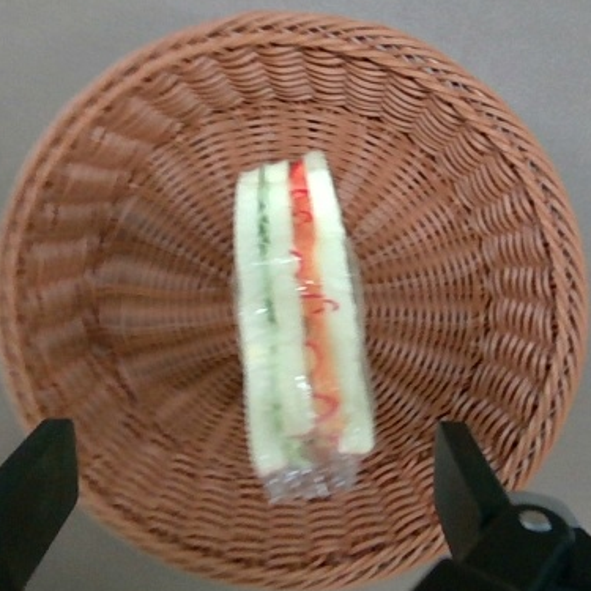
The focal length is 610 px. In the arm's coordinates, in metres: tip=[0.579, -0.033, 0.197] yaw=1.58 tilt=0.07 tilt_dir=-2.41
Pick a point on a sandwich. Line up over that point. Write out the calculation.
Sandwich: at (301, 323)
Spot straight below the gripper: (283, 338)
Error right in the picture: about 0.007 m
Error up in the picture: about 0.005 m
Picture right, in the arm's axes = (cos(yaw), sin(yaw)) = (cos(1.58), sin(1.58)) = (-0.009, 1.000)
Picture up, in the arm's axes = (-sin(yaw), cos(yaw)) = (-1.000, -0.009)
Move = error right * picture right + error up * picture up = 0.007 * (-0.009, 1.000) + 0.005 * (-1.000, -0.009) = (-0.005, 0.007) m
Goal = tip + move = (0.579, -0.033) + (-0.005, 0.007) = (0.574, -0.026) m
Distance to move = sqrt((-0.005)^2 + 0.007^2) = 0.009 m
Lined up before the move (within 0.02 m)? 0.009 < 0.02, so yes
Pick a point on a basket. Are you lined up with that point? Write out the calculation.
Basket: at (475, 275)
Spot straight below the gripper: (283, 338)
Error right in the picture: about 0.097 m
Error up in the picture: about 0.009 m
Picture right, in the arm's axes = (cos(yaw), sin(yaw)) = (cos(1.58), sin(1.58)) = (-0.009, 1.000)
Picture up, in the arm's axes = (-sin(yaw), cos(yaw)) = (-1.000, -0.009)
Move = error right * picture right + error up * picture up = 0.097 * (-0.009, 1.000) + 0.009 * (-1.000, -0.009) = (-0.010, 0.097) m
Goal = tip + move = (0.579, -0.033) + (-0.010, 0.097) = (0.569, 0.064) m
Distance to move = sqrt((-0.010)^2 + 0.097^2) = 0.098 m
Lined up (within 0.02 m)? 0.098 >= 0.02, so no
